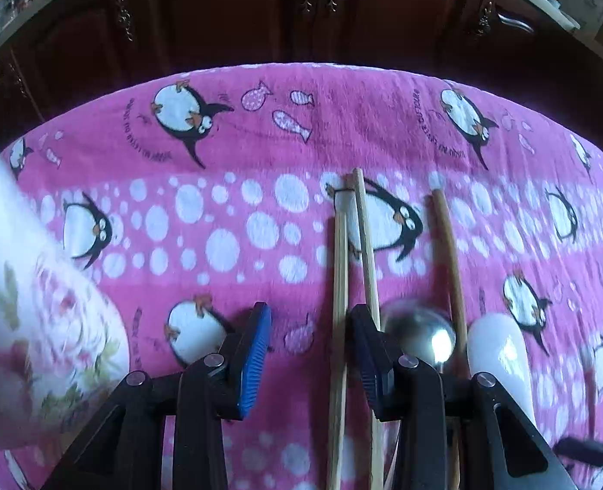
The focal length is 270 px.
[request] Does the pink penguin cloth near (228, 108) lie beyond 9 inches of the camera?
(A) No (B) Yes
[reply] A
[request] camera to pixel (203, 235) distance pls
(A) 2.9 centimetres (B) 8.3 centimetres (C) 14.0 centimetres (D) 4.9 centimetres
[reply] C
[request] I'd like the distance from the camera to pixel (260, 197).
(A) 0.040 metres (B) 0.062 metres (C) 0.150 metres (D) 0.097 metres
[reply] C
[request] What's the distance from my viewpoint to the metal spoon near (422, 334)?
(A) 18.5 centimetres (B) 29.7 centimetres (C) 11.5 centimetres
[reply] C
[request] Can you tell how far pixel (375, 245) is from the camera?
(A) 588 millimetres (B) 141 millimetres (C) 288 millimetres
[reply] B
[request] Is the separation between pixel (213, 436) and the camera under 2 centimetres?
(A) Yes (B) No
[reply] B
